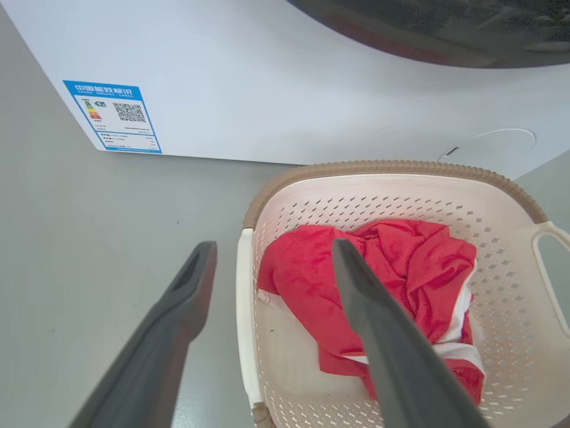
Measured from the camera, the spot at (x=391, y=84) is 26.2 cm away.
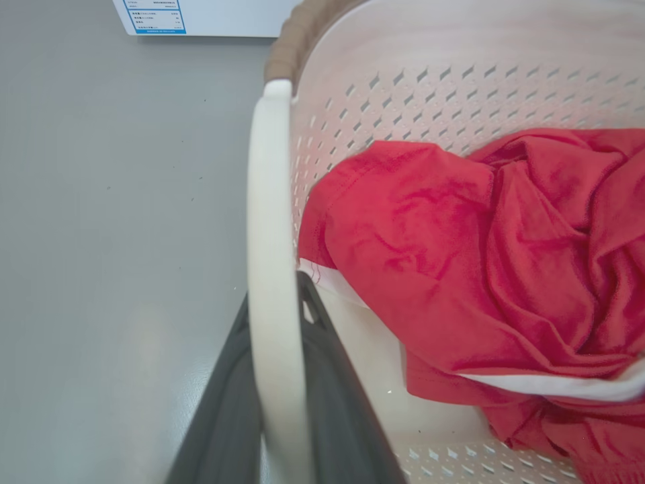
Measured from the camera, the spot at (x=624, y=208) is 17.7 cm away.
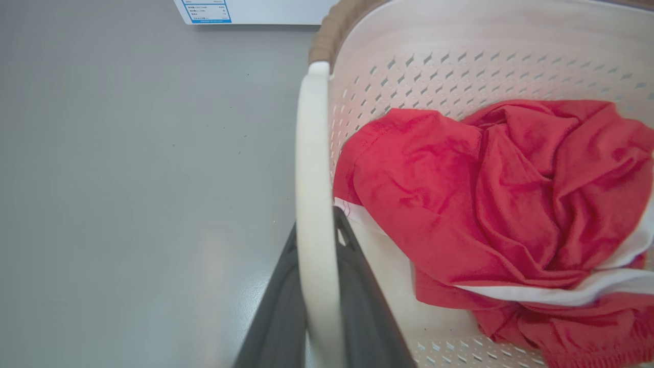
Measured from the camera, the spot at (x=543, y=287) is 15.7 cm away.
